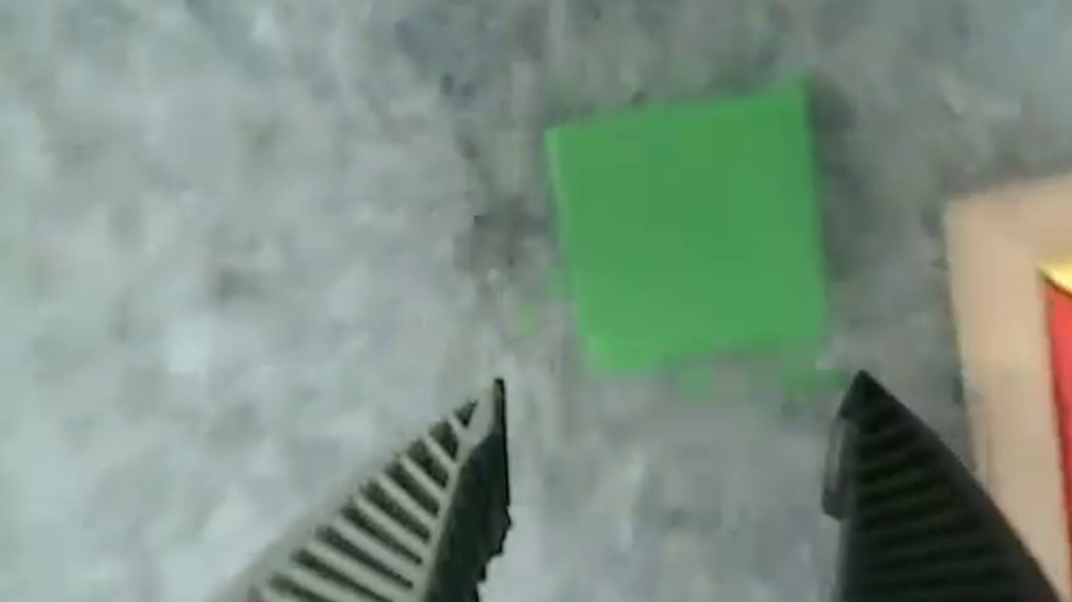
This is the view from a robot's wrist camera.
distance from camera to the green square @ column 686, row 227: 130 mm
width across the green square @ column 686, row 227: 35 mm
